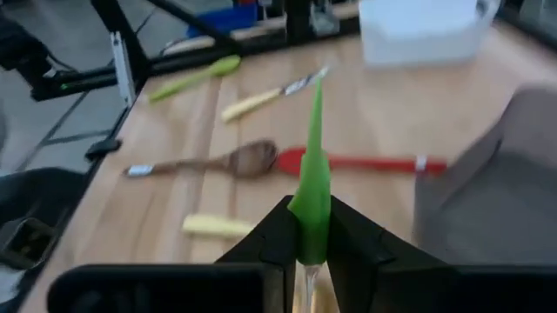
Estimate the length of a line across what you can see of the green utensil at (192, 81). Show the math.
Real size: about 20.1 cm
Opposite edges: (151, 101), (240, 58)
Size in pixels = sqrt((240 - 151)^2 + (101 - 58)^2) = 99 px
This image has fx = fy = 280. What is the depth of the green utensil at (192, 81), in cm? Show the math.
Distance from the camera = focal length * real size / size in pixels = 280 * 20.1 / 99 = 56.8 cm
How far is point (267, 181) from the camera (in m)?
0.359
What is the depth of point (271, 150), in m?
0.368
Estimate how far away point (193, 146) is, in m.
0.436
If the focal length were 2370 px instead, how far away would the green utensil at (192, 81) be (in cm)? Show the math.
Distance from the camera = focal length * real size / size in pixels = 2370 * 20.1 / 99 = 481.2 cm
